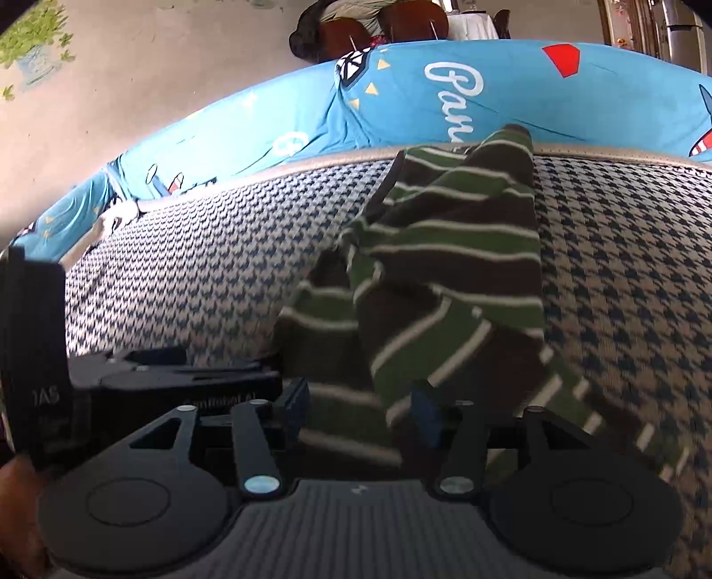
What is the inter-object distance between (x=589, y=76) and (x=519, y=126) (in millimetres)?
205

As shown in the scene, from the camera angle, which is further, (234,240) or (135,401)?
(234,240)

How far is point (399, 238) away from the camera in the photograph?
272 millimetres

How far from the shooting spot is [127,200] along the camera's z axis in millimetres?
686

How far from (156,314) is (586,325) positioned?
0.404m

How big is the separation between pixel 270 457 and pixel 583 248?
275 mm

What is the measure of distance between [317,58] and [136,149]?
1360mm

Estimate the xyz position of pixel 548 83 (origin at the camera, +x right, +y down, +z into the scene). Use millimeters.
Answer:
(268, -317, 328)

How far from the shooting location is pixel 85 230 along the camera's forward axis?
23.98 inches

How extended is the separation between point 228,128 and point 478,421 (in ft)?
2.160

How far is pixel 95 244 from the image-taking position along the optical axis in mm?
616

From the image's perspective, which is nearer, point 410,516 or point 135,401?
point 410,516

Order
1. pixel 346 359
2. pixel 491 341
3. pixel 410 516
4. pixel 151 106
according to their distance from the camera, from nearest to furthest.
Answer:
pixel 410 516 < pixel 491 341 < pixel 346 359 < pixel 151 106

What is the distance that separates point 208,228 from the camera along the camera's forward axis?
0.453m

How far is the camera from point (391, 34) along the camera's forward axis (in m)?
1.277

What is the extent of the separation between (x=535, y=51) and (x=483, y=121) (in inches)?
5.77

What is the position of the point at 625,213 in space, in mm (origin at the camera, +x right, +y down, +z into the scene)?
(264, -95, 239)

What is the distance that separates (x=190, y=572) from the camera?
0.106 ft

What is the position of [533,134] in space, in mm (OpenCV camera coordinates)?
(249, -248, 376)

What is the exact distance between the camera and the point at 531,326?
0.184 meters

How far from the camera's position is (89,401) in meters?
0.103

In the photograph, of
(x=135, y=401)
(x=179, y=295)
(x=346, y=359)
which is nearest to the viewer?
(x=135, y=401)

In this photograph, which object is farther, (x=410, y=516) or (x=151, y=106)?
(x=151, y=106)
